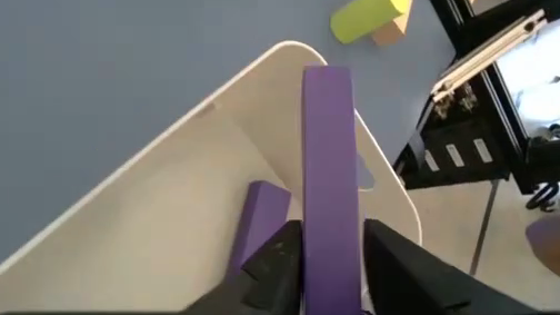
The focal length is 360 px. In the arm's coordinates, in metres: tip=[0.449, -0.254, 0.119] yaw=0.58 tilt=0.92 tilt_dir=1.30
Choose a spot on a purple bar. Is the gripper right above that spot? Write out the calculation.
Purple bar: pixel (328, 174)
Where the gripper would land: (169, 244)
Offset right in the image ≈ -0.016 m, ignoring height (the point only appears right of the landing spot because of the viewpoint)
Offset up in the image ≈ 0.016 m
Image right, in the arm's axes = (cos(yaw), sin(yaw)) = (cos(0.58), sin(0.58)) = (0.836, 0.548)
Image up, in the arm's axes = (-sin(yaw), cos(yaw)) = (-0.548, 0.836)
Move = offset right * image right + offset up * image up = -0.016 * (0.836, 0.548) + 0.016 * (-0.548, 0.836) = (-0.022, 0.005) m
Goal = tip + move = (0.449, -0.254) + (-0.022, 0.005) = (0.427, -0.249) m
Length of the move = sqrt((-0.022)^2 + 0.005^2) = 0.023 m
Lined up (within 0.02 m)? 0.023 >= 0.02, so no
